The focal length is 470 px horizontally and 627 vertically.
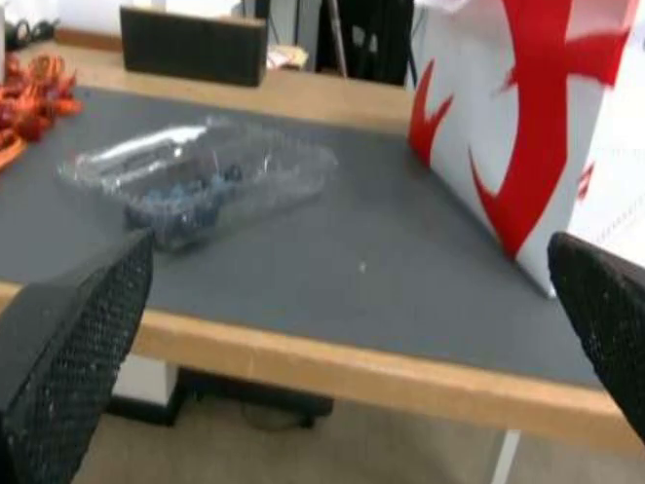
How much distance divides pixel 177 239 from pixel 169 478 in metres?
0.921

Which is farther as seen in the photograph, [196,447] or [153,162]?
[196,447]

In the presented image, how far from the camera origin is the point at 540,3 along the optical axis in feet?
1.209

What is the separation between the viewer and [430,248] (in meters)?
0.429

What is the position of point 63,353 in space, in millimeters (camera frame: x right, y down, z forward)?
(-43, 14, 77)

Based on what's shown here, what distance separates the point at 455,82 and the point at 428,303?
0.669 feet

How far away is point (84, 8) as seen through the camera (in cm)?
87.5

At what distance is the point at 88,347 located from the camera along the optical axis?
0.279 ft

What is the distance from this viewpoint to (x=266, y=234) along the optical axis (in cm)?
41.5

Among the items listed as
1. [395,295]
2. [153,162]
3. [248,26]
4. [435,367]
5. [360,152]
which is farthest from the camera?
[248,26]

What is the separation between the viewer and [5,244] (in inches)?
14.01

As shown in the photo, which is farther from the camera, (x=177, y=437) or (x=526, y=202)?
(x=177, y=437)

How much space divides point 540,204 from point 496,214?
0.174 ft

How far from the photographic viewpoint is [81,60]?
79.4 cm

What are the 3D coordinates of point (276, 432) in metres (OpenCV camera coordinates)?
(-0.126, 0.386, 1.281)

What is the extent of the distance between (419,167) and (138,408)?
979mm

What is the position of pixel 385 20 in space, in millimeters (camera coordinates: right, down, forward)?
(254, -675, 1912)

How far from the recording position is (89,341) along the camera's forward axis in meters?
0.086

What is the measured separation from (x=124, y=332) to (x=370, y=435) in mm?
1289

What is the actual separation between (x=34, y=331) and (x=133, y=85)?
71.3cm

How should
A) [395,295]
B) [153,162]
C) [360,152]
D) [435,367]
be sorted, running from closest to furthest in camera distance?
[435,367], [395,295], [153,162], [360,152]

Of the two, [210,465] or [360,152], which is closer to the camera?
[360,152]

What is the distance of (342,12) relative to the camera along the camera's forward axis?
2687mm
